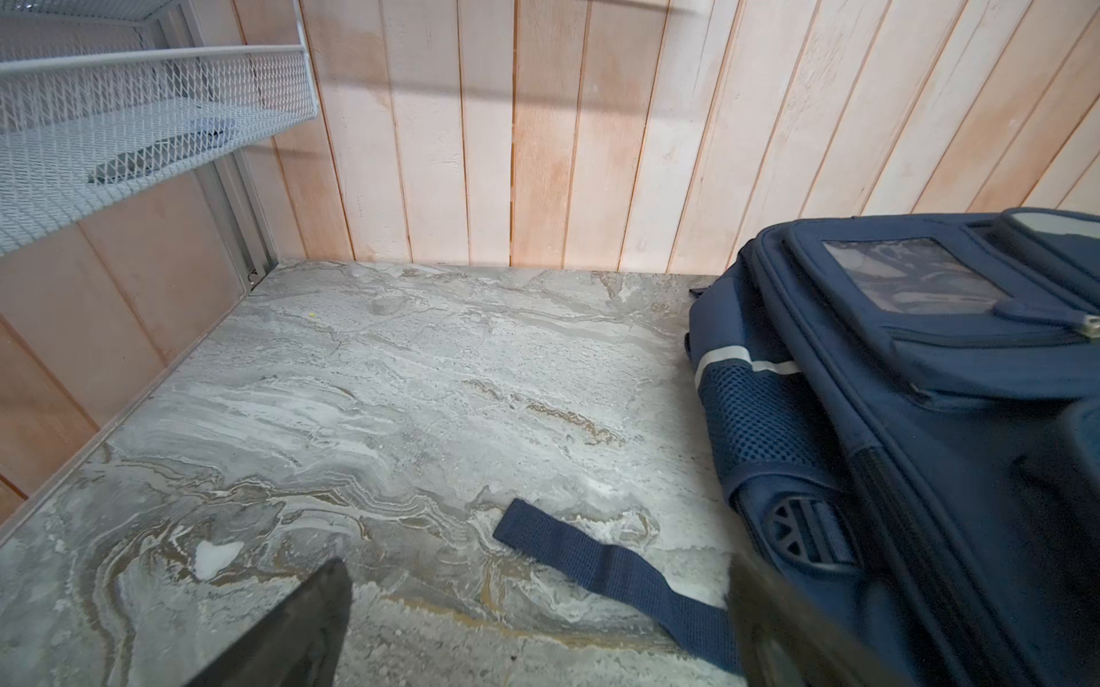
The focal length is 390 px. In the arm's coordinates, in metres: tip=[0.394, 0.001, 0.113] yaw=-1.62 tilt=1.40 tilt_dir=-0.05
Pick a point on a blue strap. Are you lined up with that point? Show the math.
Blue strap: at (605, 568)
Spot straight below the gripper: below the image
Gap right in the image: about 0.038 m
Gap up in the image: about 0.048 m
Image right, in the arm's axes = (cos(yaw), sin(yaw)) = (cos(-1.62), sin(-1.62)) = (-0.049, -0.999)
Image up, in the arm's axes = (-sin(yaw), cos(yaw)) = (0.999, -0.049)
Move = gap right * image right + gap up * image up = 0.038 * (-0.049, -0.999) + 0.048 * (0.999, -0.049) = (0.046, -0.040) m
Goal = tip + move = (0.394, 0.001) + (0.046, -0.040) = (0.440, -0.039) m
Distance to move = sqrt(0.046^2 + (-0.040)^2) = 0.061 m
Lined up (within 0.02 m)? 0.061 >= 0.02, so no
